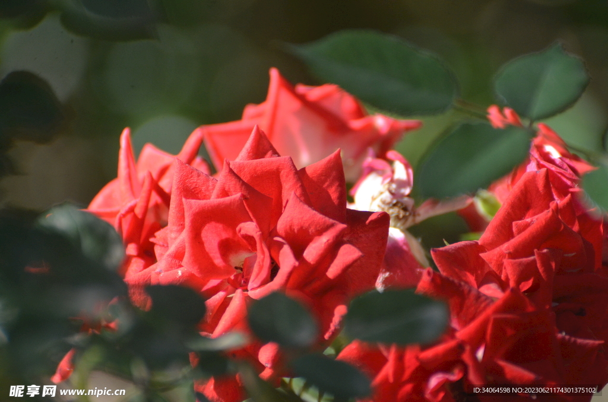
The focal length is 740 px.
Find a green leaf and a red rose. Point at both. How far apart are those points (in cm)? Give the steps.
Green leaf: pixel (382, 71), depth ~ 17.1 cm
Red rose: pixel (309, 126), depth ~ 24.7 cm
Offset in the image plane ~ 1.7 cm
Depth offset = 24.7 - 17.1 = 7.6 cm
Straight-line distance = sqrt(offset in the image plane**2 + depth offset**2) = sqrt(1.7**2 + 7.6**2) = 7.8 cm
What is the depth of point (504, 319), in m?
0.154
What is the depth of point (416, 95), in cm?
17.5
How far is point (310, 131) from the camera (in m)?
0.250
